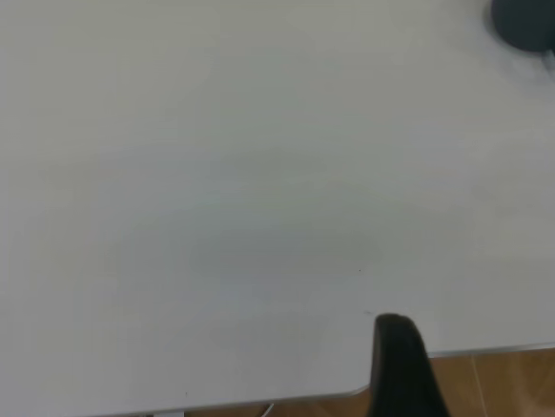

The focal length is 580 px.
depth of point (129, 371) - 0.424 meters
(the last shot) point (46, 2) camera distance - 0.589 meters
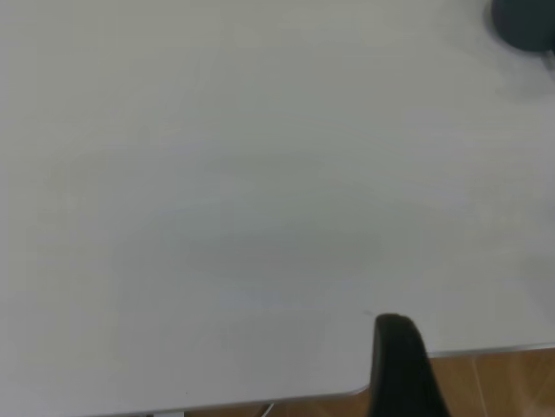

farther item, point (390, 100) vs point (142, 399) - point (390, 100)
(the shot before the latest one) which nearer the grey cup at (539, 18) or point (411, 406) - point (411, 406)
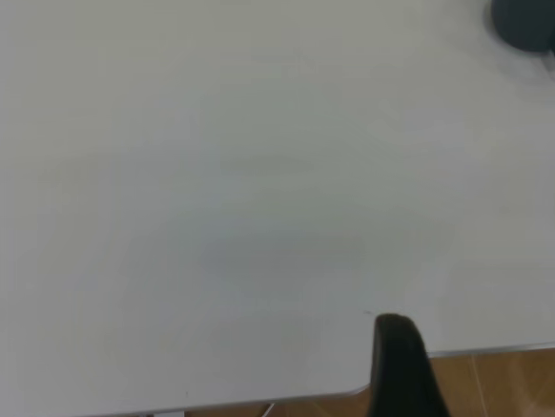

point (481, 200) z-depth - 0.483 meters
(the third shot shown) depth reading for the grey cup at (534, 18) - 0.516 meters
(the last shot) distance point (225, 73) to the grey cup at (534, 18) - 0.278 meters
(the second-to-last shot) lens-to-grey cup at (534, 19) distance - 0.517 meters
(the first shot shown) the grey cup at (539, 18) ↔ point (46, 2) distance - 0.462 meters
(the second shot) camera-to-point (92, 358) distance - 0.428 meters
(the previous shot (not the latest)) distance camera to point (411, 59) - 0.551 meters
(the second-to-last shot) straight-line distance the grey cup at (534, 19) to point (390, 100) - 0.141 meters
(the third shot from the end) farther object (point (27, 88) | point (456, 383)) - point (456, 383)
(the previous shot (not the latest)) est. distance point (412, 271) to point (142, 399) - 0.222 meters
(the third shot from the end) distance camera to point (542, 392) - 1.280 meters
